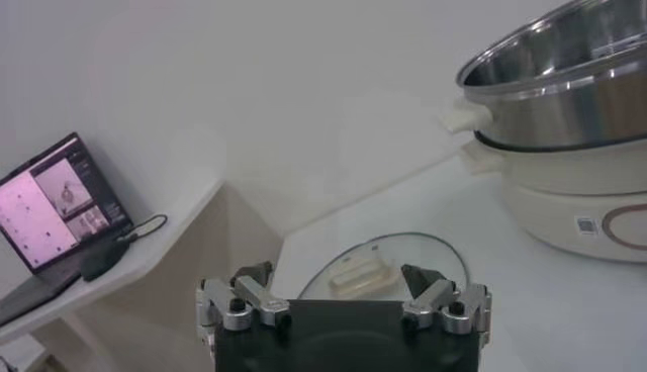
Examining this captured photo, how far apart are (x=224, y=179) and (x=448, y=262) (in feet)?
1.780

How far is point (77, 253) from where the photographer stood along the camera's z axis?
0.829 metres

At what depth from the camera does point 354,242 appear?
64.9cm

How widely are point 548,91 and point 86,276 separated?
694 mm

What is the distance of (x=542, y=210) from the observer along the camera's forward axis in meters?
0.370

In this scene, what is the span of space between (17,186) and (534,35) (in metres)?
1.120

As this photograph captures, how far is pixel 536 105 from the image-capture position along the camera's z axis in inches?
11.68

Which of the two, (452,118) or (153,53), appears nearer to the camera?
(452,118)

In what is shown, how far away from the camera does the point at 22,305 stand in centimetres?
62.1

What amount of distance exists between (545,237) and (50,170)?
1.000 meters

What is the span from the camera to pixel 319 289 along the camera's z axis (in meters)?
0.579

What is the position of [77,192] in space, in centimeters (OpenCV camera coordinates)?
(-59.5, 1.2, 79.1)

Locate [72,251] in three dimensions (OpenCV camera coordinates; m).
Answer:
(-0.647, 0.163, 0.842)

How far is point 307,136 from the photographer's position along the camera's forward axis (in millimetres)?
747

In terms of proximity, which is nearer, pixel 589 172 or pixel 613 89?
pixel 613 89

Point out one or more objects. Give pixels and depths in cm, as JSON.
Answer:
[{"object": "steamer", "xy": [566, 121], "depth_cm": 28.6}, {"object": "cover", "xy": [386, 266], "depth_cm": 47.9}, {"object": "laptop", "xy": [60, 206], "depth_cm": 80.9}]

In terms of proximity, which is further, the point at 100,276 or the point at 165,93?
the point at 165,93

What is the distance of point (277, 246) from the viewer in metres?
0.863
